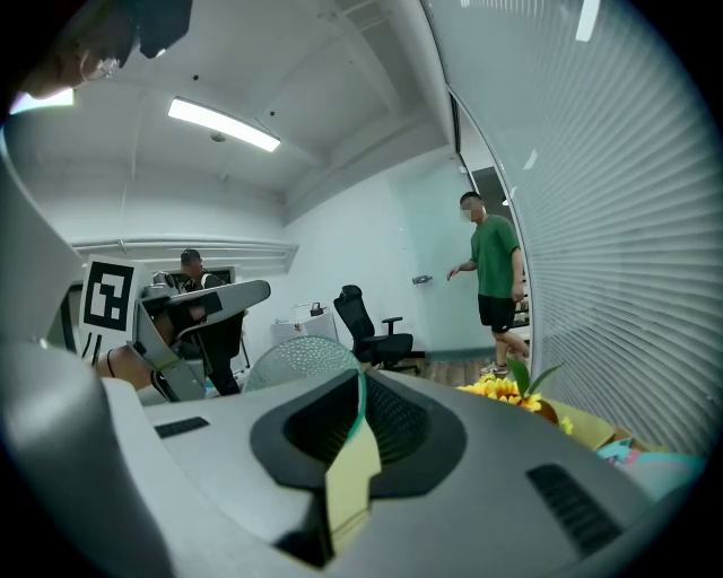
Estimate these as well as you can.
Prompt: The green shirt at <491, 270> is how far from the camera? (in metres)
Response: Approximately 1.06 m

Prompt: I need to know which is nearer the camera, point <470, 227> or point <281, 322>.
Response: Point <470, 227>

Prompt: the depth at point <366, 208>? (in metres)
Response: Approximately 1.97 m

